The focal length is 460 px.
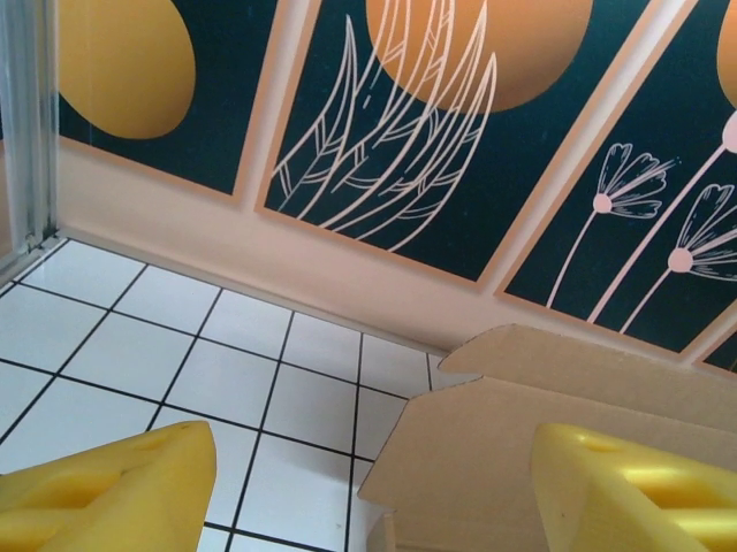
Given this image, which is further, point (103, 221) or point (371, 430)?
point (103, 221)

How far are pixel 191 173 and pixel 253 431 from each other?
1.065ft

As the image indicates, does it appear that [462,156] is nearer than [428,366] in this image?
Yes

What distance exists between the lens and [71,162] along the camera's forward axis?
1.855ft

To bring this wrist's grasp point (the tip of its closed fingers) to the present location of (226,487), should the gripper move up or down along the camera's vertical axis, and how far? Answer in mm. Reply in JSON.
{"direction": "down", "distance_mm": 151}

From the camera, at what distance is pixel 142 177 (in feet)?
1.878

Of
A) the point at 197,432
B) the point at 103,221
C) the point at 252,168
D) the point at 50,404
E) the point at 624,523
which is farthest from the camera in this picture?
the point at 103,221

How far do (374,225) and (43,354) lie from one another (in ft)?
1.276

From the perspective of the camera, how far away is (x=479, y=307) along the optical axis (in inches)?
25.95

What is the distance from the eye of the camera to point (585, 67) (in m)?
0.484

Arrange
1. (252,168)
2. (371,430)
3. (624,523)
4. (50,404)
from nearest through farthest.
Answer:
1. (624,523)
2. (50,404)
3. (371,430)
4. (252,168)

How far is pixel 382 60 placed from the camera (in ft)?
1.602

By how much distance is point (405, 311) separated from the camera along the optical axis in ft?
2.189

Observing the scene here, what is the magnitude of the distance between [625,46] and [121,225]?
641 mm

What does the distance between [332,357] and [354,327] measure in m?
0.074

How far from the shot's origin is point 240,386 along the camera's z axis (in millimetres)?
493

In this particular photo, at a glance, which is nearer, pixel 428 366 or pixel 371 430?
pixel 371 430

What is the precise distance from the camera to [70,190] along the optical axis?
0.586m

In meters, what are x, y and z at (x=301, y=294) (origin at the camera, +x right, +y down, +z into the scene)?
(-0.094, 0.024, 0.656)

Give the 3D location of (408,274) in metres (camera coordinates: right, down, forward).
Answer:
(0.058, -0.006, 0.634)

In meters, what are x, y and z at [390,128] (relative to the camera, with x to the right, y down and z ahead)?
(0.029, -0.175, 0.528)

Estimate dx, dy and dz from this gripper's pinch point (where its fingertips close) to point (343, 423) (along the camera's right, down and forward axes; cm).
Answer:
(-2.6, 12.7, 41.1)

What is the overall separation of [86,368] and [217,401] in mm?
129

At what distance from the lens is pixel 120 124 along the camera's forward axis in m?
0.537

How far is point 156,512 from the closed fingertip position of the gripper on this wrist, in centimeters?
4.2

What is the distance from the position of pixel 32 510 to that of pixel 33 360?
1.514 feet

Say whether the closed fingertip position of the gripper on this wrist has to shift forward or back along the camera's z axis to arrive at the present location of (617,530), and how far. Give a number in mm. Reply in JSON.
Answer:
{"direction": "back", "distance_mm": 29}
